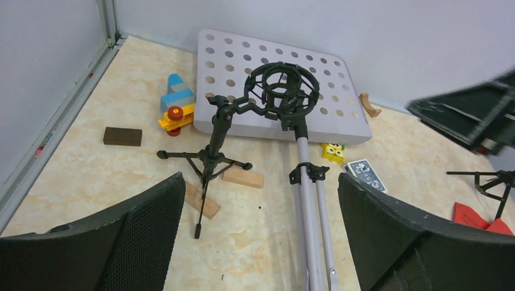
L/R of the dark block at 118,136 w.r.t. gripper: Left.
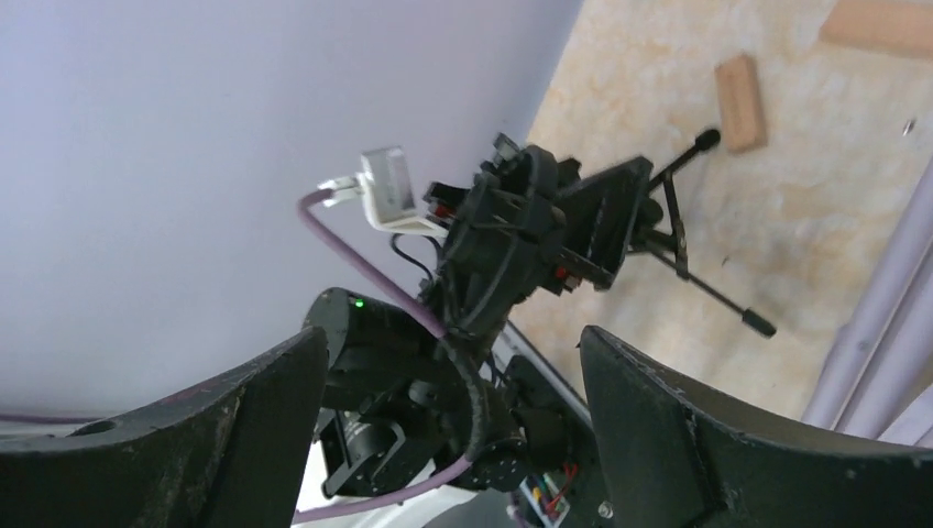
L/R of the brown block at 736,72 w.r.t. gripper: Right.
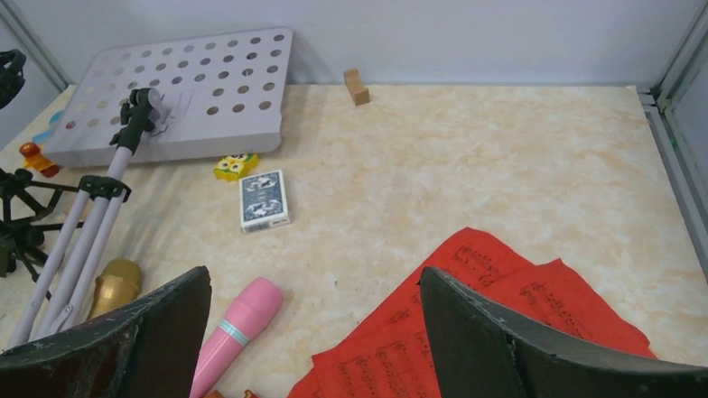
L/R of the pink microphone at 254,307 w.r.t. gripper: Left.
